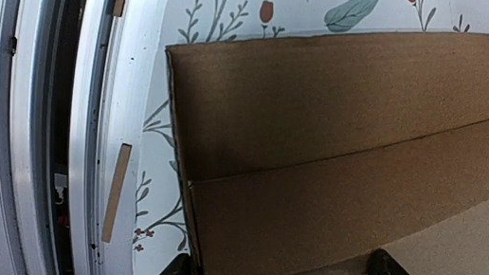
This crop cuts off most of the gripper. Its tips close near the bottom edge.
Operator: How far back from the lens is the small tan strip at x=125, y=151?
Robot: Approx. 13.7 centimeters.
Operator: How far back from the lens is the box at x=424, y=147?
Robot: Approx. 14.9 centimeters.
Operator: Is the small tan strip at x=125, y=151 on the left or right of the gripper as seen in the photo?
Robot: Left.
Operator: How far up or down in the gripper frame must the TCP shift to be aligned with the box at x=424, y=147?
Robot: 0.4 centimeters up.
Operator: Relative to the claw's center line in the wrist camera, how far up or down is the small tan strip at x=125, y=151?
Robot: 1.0 centimeters up.
Operator: Check whether the box at x=424, y=147 lies right of the TCP.
Robot: Yes.
